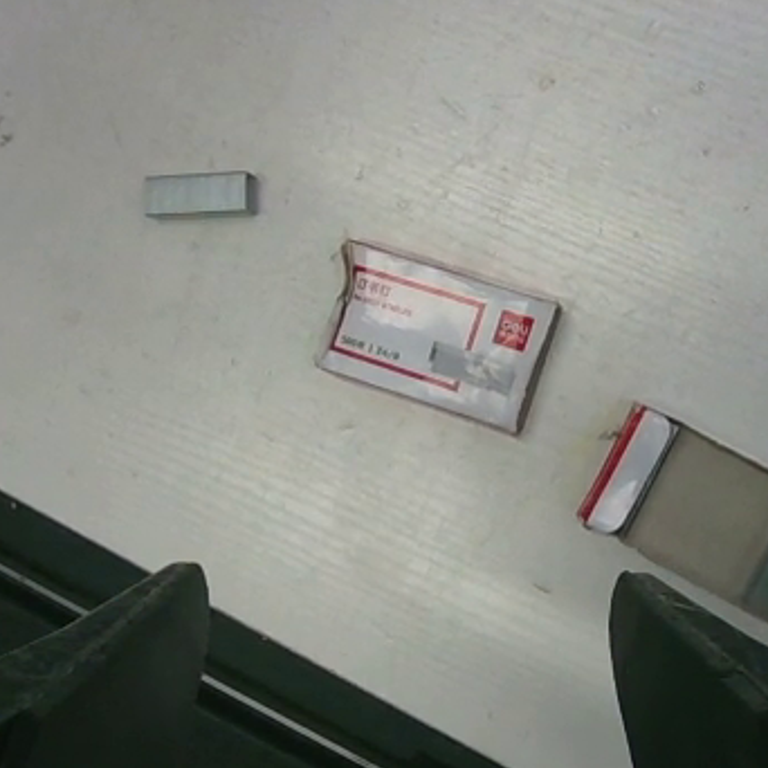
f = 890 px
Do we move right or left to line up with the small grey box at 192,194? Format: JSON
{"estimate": "left"}

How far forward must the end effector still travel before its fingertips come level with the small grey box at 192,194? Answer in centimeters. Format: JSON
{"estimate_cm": 17.0}

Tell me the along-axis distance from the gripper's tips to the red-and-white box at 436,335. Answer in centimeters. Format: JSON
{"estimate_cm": 11.6}

